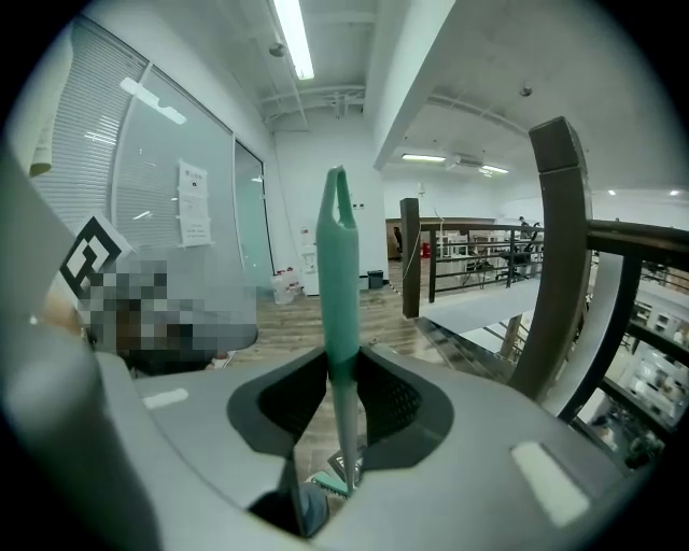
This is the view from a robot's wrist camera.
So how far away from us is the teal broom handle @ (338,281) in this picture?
0.08 m

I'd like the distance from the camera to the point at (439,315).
1.69 m

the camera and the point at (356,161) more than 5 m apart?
No

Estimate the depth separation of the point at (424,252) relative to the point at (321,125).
2.90 m

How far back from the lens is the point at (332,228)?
0.08 m

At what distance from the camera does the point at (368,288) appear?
2.87 m

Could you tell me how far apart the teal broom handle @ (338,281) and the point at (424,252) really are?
5.93 m

